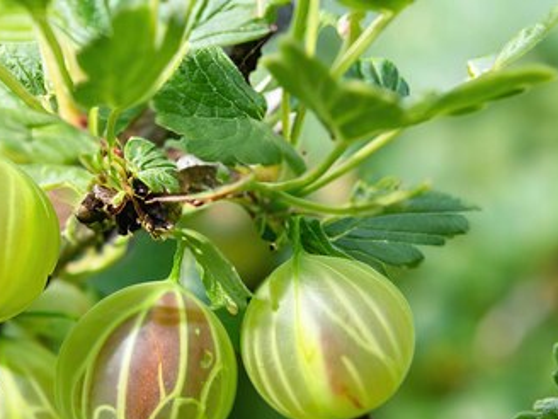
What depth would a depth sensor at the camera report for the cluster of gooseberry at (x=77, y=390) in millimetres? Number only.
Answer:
162
